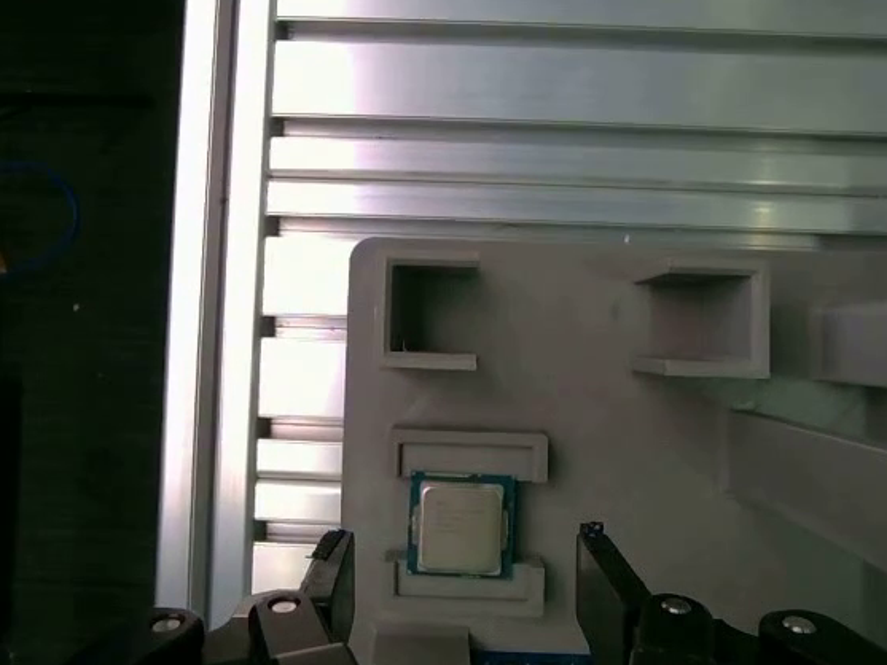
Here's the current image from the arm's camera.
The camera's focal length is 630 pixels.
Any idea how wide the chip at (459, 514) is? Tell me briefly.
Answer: Roughly 3.7 cm.
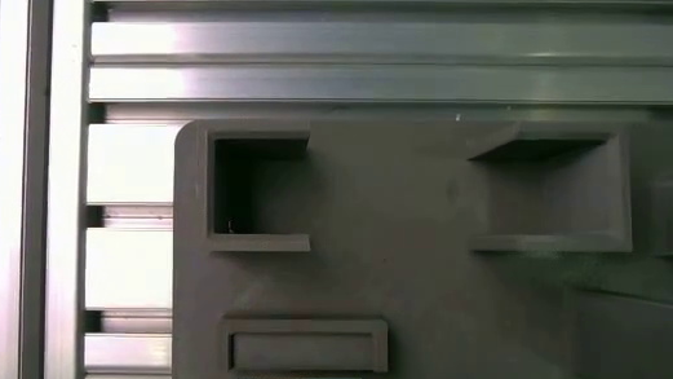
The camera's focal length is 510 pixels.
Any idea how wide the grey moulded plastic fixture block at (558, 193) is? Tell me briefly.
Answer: Roughly 4.7 cm.
